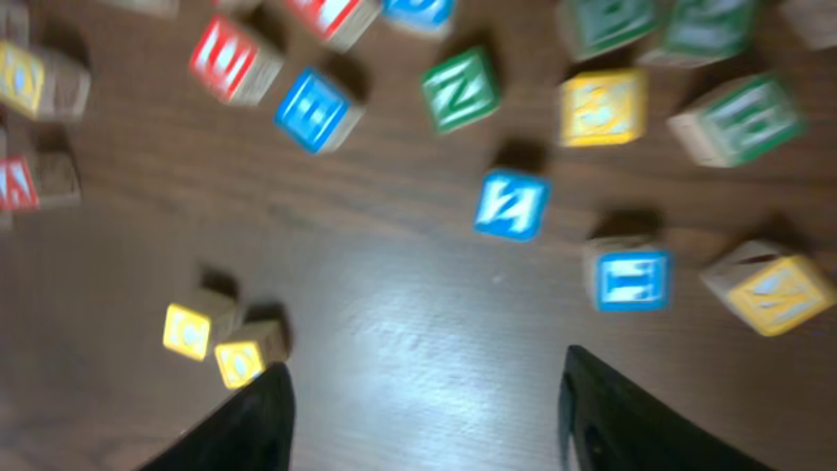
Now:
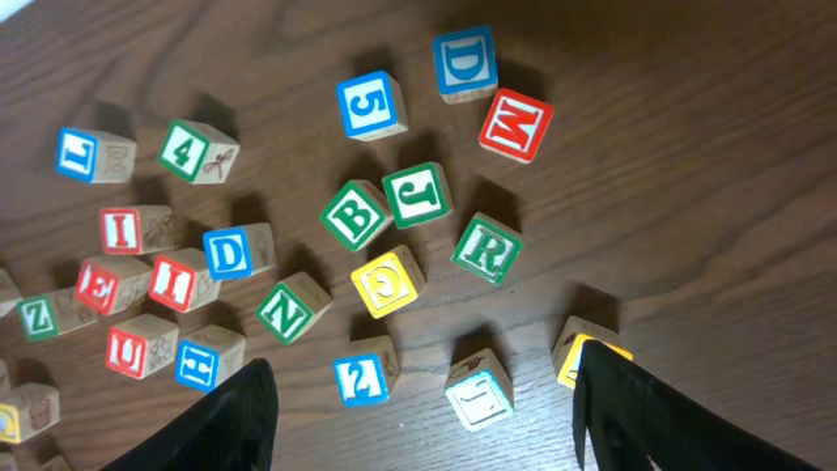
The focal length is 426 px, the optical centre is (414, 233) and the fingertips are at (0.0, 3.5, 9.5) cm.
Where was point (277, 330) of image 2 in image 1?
[437, 110]
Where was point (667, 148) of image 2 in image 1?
out of view
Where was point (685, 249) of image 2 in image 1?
out of view
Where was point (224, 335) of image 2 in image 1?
[345, 93]
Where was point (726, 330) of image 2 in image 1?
out of view
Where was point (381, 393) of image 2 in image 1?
[523, 231]
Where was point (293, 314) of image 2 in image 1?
[467, 99]
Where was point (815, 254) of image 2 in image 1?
out of view
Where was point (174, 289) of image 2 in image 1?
[325, 4]
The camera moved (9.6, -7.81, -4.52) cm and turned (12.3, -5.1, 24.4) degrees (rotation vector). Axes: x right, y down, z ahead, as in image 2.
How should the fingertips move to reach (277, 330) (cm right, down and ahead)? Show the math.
Same point in image 1: (437, 110)
Lens distortion: small
With the camera's turn undone = (437, 110) rotated by (-12.3, 5.1, -24.4) degrees = (440, 195)
Disparity in x = 440 - 277 = 163 px
Pixels from centre = 440 - 414 = 26 px
Depth = (focal length · move right - pixels from centre · move ahead) / disparity = (426 · 9.6 - 26 · (-4.52)) / 163 = (4089.6 - (-117.52)) / 163 = 4207.12 / 163 = 25.8 cm
Right of the camera = (x - centre x) · depth / focal length = (277 - 414) · 25.8 / 426 = -8.3 cm
Down from the camera = (y - centre y) · depth / focal length = (330 - 233) · 25.8 / 426 = 5.9 cm
Offset = (right, down, depth) - fingertips = (-8.3, 5.9, 25.8) - (0.0, 3.5, 9.5) = (-8.3, 2.4, 16.3) cm
Is that point where the fingertips would close? no
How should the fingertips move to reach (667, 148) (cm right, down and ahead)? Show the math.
Same point in image 1: out of view, so can't triangulate
Estimated depth ≈ 23.1 cm
Right of the camera ≈ 13.9 cm
Down from the camera ≈ -4.7 cm
Offset = (right, down, depth) - fingertips = (13.9, -4.7, 23.1) - (0.0, 3.5, 9.5) = (13.9, -8.2, 13.6) cm
Is that point where the fingertips would close? no
